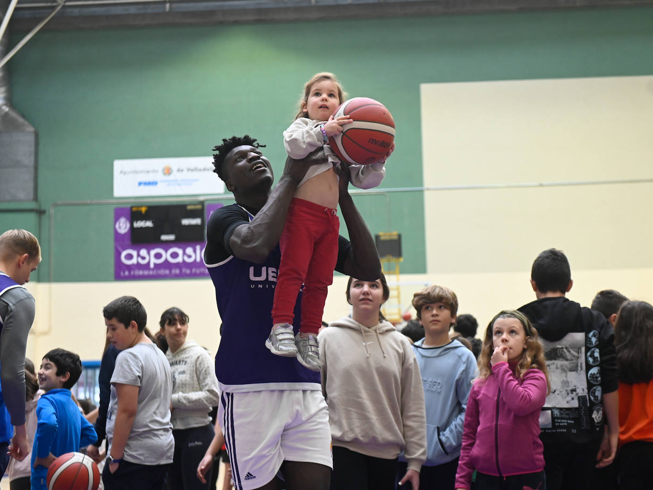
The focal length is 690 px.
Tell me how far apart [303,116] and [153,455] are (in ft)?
8.89

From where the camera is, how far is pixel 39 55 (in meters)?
11.1

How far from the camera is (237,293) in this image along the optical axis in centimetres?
248

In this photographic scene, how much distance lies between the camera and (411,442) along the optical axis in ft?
12.2

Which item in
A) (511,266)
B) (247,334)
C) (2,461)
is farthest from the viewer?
(511,266)

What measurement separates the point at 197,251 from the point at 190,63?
3102 millimetres

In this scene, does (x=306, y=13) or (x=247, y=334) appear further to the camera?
(x=306, y=13)

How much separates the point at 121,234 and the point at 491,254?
5.52 m

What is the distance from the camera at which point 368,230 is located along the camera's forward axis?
107 inches

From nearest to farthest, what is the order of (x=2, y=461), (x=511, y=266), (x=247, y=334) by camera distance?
(x=247, y=334), (x=2, y=461), (x=511, y=266)

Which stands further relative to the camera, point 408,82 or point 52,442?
point 408,82

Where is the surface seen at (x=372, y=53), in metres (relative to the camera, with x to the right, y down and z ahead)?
(0.73, -3.03, 10.92)

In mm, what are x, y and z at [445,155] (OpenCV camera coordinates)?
(1822, -1368, 10534)

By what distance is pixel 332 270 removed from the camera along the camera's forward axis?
2565mm

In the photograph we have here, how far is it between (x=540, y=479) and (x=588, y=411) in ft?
1.76

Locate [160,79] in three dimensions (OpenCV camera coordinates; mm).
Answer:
(-2664, -2651, 11009)

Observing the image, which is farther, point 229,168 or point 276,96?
point 276,96

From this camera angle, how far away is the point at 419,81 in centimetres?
1080

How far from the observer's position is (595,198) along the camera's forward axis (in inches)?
396

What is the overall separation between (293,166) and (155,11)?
31.6 ft

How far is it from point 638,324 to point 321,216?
8.45ft

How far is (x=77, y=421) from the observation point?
451 cm

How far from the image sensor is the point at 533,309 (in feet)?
13.1
